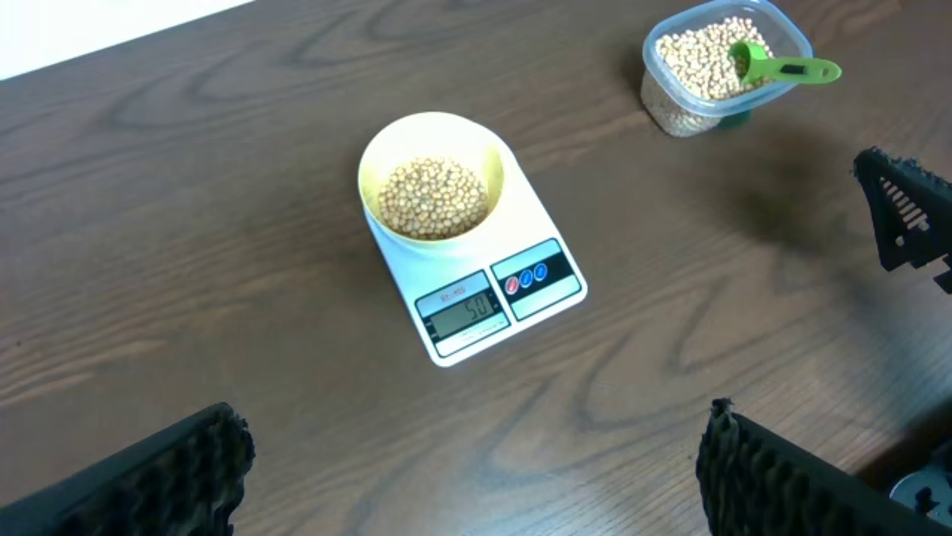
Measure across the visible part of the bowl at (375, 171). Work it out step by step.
True size ≈ 11.8 cm
Edges: (359, 180), (503, 180)
Size in pixels = 503 - 359 = 144 px
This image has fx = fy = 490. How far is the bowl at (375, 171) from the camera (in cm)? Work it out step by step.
Distance from the camera = focal length · true size / size in pixels = 490 · 11.8 / 144 = 40.2 cm
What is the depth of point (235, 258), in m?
0.44
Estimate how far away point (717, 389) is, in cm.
42.0
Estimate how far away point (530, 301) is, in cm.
42.4
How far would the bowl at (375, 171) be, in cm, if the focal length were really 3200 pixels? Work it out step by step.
Distance from the camera = focal length · true size / size in pixels = 3200 · 11.8 / 144 = 262.2 cm
